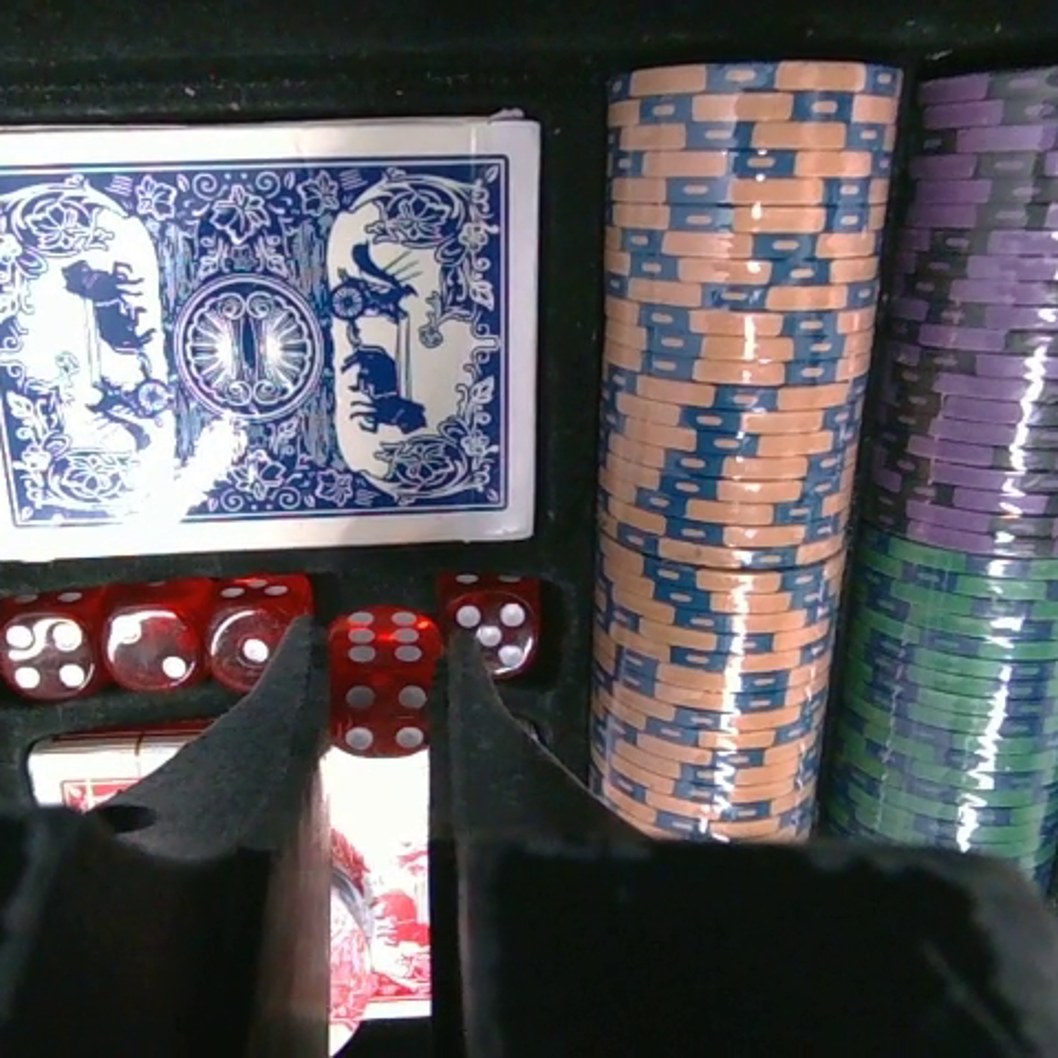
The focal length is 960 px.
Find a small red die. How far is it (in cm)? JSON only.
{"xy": [47, 651], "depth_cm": 16.2}
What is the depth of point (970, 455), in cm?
14.0
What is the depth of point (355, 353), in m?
0.147
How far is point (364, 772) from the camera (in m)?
0.169
